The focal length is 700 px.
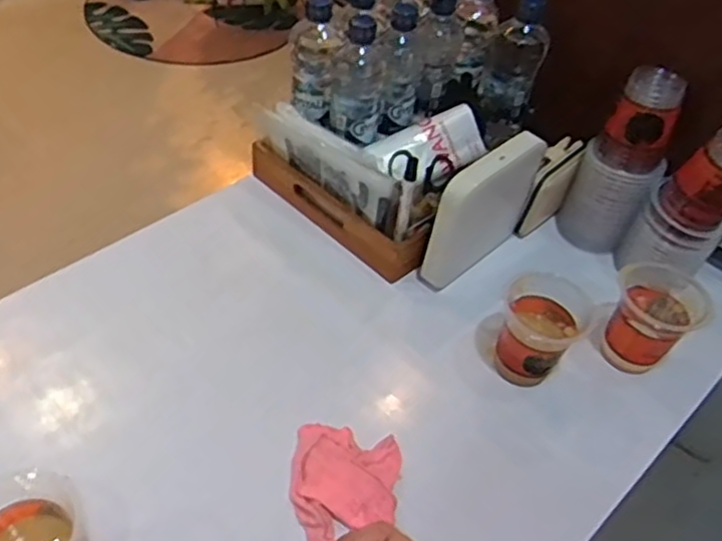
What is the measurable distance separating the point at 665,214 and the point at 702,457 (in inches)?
45.11

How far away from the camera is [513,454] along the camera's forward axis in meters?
0.708

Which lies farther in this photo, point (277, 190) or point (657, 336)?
point (277, 190)

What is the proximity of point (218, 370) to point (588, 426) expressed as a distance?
390 mm

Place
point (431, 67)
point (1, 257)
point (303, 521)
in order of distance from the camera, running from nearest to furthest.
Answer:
1. point (303, 521)
2. point (431, 67)
3. point (1, 257)

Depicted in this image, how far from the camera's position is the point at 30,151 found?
2347 mm

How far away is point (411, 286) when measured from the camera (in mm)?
843

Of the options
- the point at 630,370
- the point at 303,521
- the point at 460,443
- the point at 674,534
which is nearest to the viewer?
the point at 303,521

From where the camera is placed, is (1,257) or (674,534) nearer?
(674,534)

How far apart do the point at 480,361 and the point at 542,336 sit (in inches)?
4.02

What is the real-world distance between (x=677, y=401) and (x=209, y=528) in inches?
20.12

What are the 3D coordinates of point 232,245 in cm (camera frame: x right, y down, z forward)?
(-16.0, -3.1, 86.1)

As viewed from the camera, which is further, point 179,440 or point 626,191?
point 626,191

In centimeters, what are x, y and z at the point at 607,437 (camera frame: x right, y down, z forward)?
(25.0, 17.1, 73.3)

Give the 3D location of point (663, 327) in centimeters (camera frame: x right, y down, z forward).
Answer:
(30.1, 5.7, 72.0)

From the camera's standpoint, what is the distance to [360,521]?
615 millimetres

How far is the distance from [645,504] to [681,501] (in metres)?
0.098

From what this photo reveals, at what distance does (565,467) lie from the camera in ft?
2.310

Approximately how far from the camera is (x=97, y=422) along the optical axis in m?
0.663

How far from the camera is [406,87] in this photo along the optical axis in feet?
2.845

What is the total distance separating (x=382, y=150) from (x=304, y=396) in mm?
310

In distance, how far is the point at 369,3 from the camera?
2.758 ft

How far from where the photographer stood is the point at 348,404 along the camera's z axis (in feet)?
2.363
